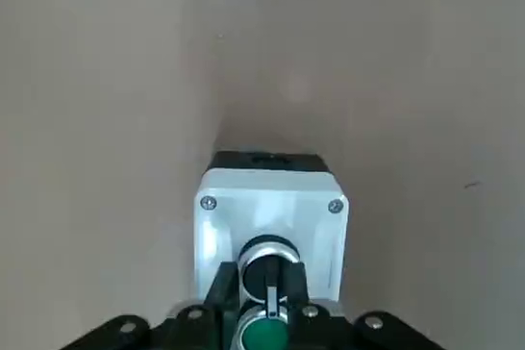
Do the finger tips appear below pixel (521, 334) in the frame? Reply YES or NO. NO
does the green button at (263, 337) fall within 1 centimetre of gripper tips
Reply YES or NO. NO
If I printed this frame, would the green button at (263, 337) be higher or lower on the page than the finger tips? lower
